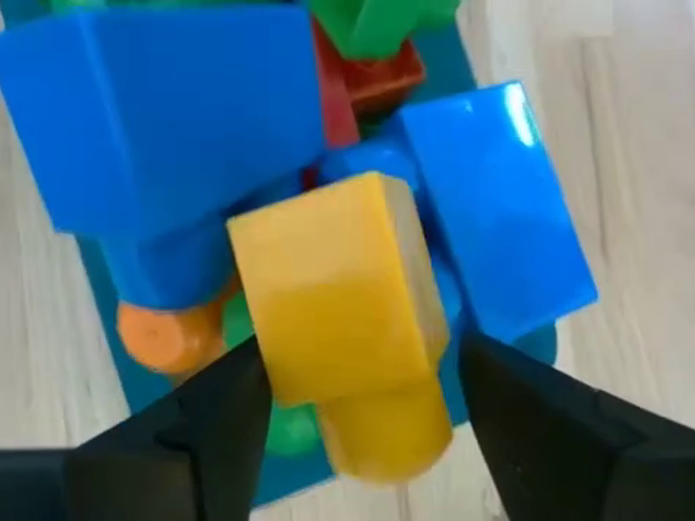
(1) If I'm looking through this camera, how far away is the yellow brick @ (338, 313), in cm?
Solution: around 8.2cm
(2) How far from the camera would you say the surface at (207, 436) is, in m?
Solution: around 0.062m
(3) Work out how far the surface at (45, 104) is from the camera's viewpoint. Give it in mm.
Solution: around 78mm
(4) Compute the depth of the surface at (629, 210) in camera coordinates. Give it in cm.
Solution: around 23.8cm
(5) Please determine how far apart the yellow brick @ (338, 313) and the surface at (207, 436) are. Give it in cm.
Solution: around 3.0cm
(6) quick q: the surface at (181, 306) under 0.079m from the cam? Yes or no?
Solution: no
